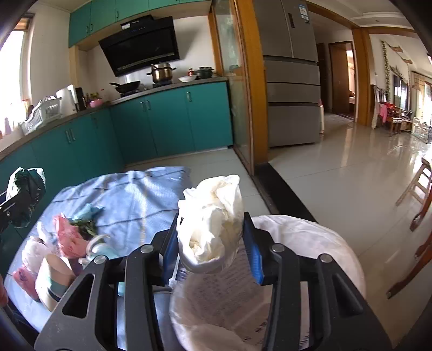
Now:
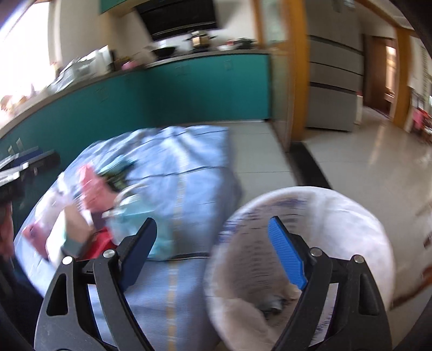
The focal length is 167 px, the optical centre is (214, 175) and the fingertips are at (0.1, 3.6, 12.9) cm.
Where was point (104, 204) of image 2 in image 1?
[79, 251]
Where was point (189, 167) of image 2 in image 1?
[149, 212]
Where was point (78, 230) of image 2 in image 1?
[60, 275]
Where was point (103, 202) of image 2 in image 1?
[77, 249]
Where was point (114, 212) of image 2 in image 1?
[87, 259]
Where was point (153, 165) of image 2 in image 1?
[118, 211]
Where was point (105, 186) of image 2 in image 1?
[78, 234]
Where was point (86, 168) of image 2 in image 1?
[60, 220]
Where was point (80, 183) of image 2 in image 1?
[56, 232]
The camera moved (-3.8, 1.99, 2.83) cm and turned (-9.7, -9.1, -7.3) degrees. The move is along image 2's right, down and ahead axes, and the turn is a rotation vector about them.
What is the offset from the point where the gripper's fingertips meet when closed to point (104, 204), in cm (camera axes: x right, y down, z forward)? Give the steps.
In image 1: (79, 251)
Lens distortion: too large to triangulate
Estimated depth ~ 20.1 cm
Right of the camera ~ -15.9 cm
Down from the camera ~ 4.2 cm
Offset = (right, down, depth) - fingertips = (-15.9, 4.2, 20.1) - (0.1, 3.6, 12.9) = (-16.0, 0.6, 7.2) cm
Between the fingers? no
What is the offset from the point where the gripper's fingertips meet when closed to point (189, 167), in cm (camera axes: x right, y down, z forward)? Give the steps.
In image 1: (149, 212)
Lens distortion: too large to triangulate
Estimated depth ~ 30.9 cm
Right of the camera = (x - centre x) * depth / focal length = (189 - 214) * 30.9 / 167 = -4.6 cm
Down from the camera = (y - centre y) * depth / focal length = (167 - 175) * 30.9 / 167 = -1.5 cm
Offset = (right, down, depth) - fingertips = (-4.6, -1.5, 30.9) - (0.1, 3.6, 12.9) = (-4.7, -5.1, 18.0) cm
Between the fingers? no
